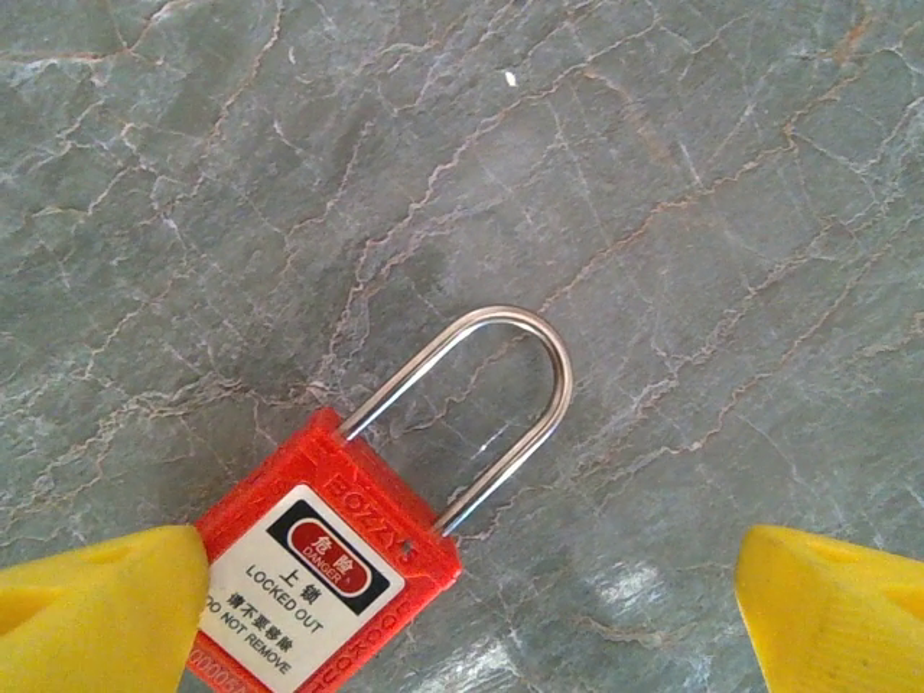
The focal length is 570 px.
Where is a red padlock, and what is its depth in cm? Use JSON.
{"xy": [328, 555], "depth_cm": 10.0}
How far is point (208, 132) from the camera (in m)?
0.108
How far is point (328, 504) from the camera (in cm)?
10.0
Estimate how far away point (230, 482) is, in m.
0.114
